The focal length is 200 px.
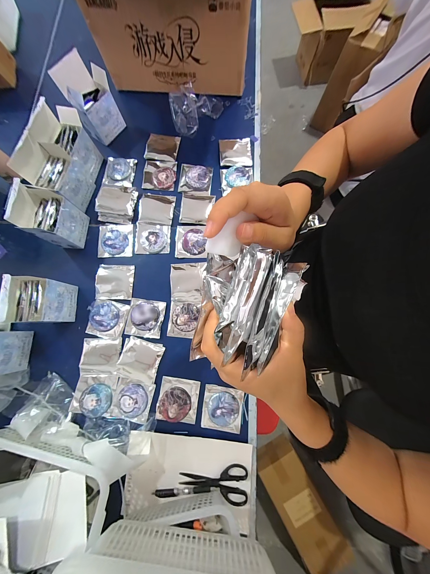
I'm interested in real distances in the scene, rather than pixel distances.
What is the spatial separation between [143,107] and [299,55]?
1860mm

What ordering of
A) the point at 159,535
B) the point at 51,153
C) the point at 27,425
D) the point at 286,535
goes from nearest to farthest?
the point at 159,535 < the point at 27,425 < the point at 51,153 < the point at 286,535

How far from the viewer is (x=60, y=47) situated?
0.73 metres

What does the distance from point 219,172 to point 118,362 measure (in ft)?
1.98

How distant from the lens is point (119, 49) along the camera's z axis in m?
0.56

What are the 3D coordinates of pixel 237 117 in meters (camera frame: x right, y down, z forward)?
(0.071, -0.543, 0.634)

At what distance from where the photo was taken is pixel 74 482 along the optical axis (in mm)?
418

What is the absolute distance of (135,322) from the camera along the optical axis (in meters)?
0.51

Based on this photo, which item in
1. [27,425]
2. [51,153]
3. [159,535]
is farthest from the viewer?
[51,153]

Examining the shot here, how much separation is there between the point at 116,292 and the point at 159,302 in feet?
0.39

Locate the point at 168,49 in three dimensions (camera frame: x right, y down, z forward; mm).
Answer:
(-130, -666, 556)

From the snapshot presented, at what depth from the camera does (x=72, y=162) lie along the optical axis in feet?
1.70

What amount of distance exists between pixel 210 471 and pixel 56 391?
1.362ft

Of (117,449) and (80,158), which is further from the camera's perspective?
(80,158)

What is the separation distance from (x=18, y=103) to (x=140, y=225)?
0.64m

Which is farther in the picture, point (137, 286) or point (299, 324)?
point (137, 286)

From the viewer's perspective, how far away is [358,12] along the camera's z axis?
126.4 cm

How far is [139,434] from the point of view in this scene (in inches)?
18.00

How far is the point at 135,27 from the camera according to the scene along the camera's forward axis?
1.707ft

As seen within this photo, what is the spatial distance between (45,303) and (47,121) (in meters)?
0.46

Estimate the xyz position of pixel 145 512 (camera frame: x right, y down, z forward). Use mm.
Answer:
(-152, 495, 435)

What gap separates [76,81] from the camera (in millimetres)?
529
